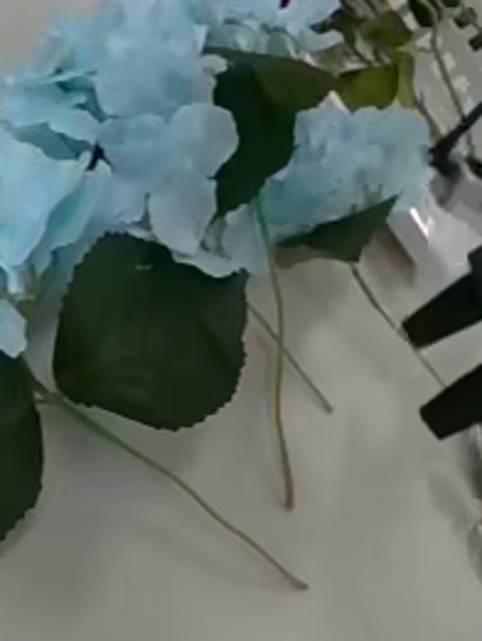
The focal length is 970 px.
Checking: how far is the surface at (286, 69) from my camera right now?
Approx. 0.43 meters.
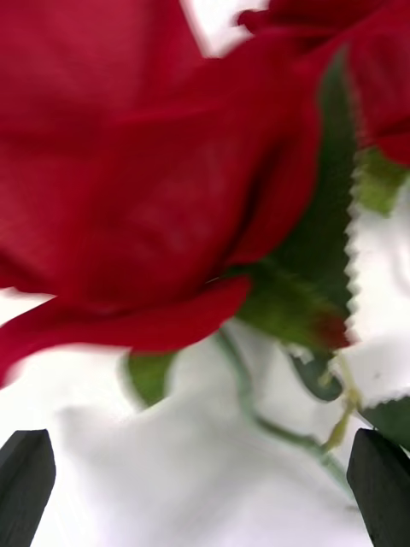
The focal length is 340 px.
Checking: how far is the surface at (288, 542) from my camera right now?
Approx. 0.15 meters.
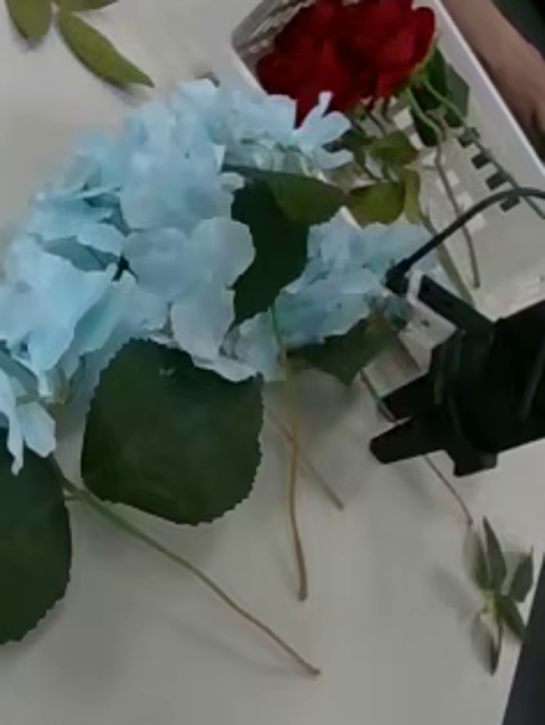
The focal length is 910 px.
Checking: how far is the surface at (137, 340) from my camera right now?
Approx. 0.41 meters.
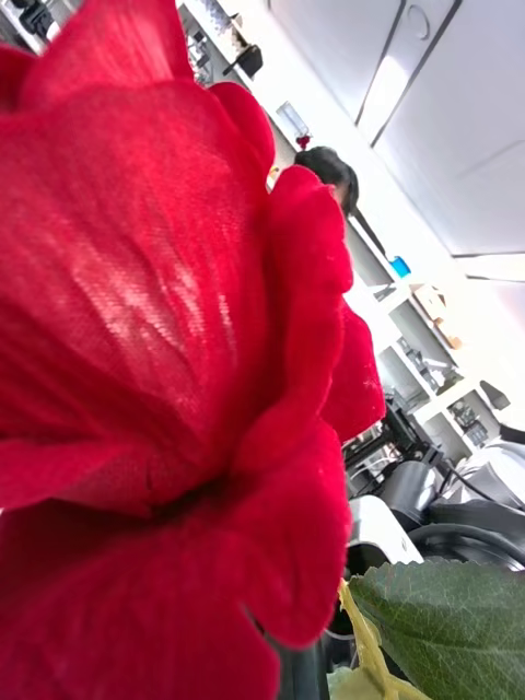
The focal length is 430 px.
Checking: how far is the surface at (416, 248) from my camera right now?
Approx. 5.44 meters.
